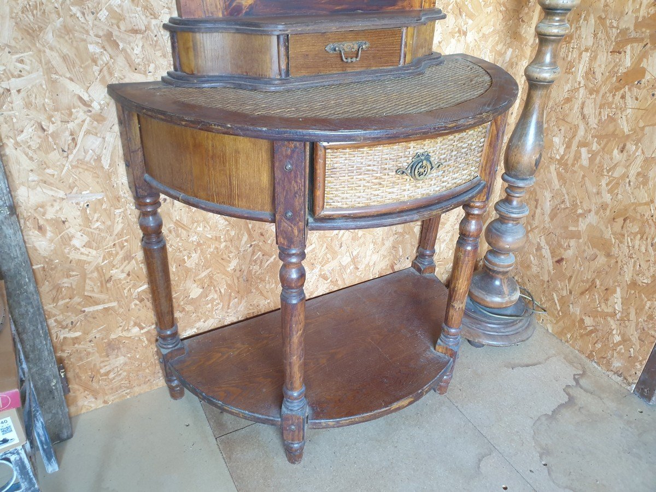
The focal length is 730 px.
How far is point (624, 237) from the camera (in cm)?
200.9
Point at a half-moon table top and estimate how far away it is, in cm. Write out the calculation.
Position in the image: (337, 104)
Edge pixels: (124, 107), (514, 97)
Size in pixels = sqrt((514 - 124)^2 + (107 - 97)^2) = 390 px
Physical size: about 77.3 cm
Distance = focal length * physical size / size in pixels = 730 * 77.3 / 390 = 144.7 cm
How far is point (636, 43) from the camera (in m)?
1.879
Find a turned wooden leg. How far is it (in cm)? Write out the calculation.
Position in the image: (292, 286)
Edge pixels: (289, 141), (294, 462)
Size in pixels = sqrt((294 - 289)^2 + (462 - 141)^2) = 321 px
Physical size: about 65.7 cm
Distance = focal length * physical size / size in pixels = 730 * 65.7 / 321 = 149.4 cm
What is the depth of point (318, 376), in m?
1.869
